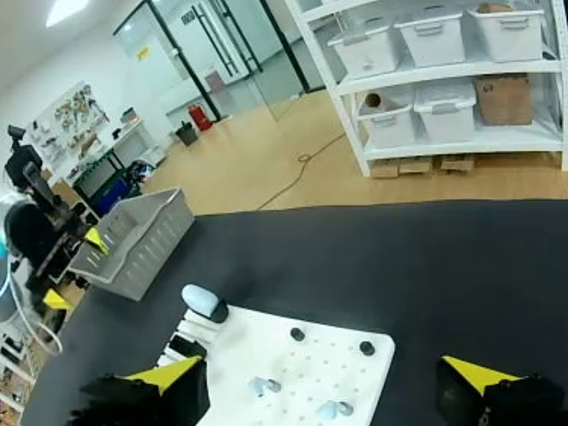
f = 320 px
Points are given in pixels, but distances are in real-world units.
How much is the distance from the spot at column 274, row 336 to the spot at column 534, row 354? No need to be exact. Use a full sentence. Measured in 3D, the distance from the spot at column 274, row 336 to the spot at column 534, row 354 is 10 in.
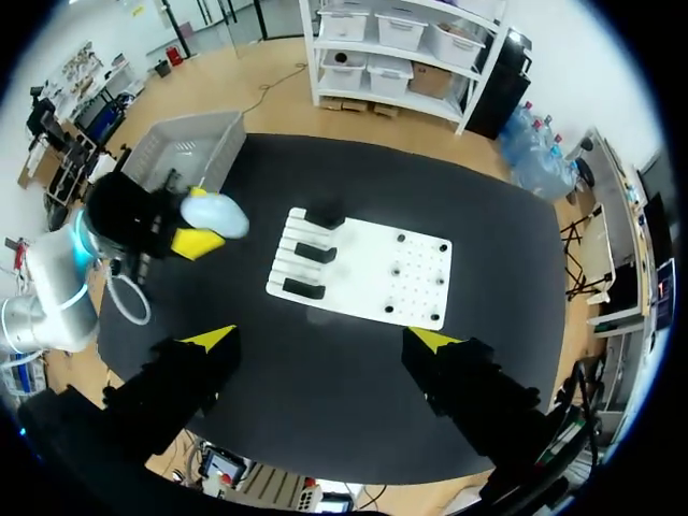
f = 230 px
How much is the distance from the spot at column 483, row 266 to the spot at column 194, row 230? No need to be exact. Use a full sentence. Measured in 3D, the distance from the spot at column 483, row 266 to the spot at column 194, row 230 is 18 in.
